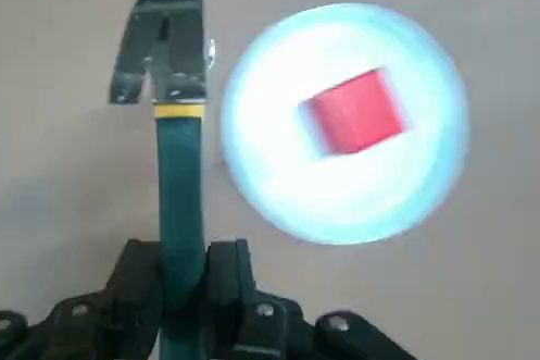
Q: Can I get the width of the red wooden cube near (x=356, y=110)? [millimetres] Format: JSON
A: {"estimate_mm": 56}
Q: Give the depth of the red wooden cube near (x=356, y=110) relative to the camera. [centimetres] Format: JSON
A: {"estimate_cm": 29.4}
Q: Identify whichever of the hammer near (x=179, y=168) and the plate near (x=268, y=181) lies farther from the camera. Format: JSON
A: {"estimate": "plate"}
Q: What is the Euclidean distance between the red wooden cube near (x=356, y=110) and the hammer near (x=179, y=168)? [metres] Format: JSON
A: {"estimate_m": 0.210}
